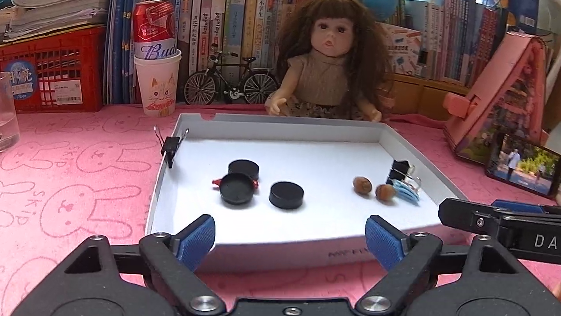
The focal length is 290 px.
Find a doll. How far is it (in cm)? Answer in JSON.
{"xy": [334, 55], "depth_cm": 42.9}
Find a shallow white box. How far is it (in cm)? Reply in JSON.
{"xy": [321, 155], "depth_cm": 38.1}
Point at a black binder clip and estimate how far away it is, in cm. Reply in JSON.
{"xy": [169, 144], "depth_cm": 28.0}
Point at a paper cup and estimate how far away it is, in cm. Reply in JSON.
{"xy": [156, 74], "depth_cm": 39.0}
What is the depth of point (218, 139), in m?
0.379
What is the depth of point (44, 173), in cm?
24.7
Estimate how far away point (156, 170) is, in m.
0.299
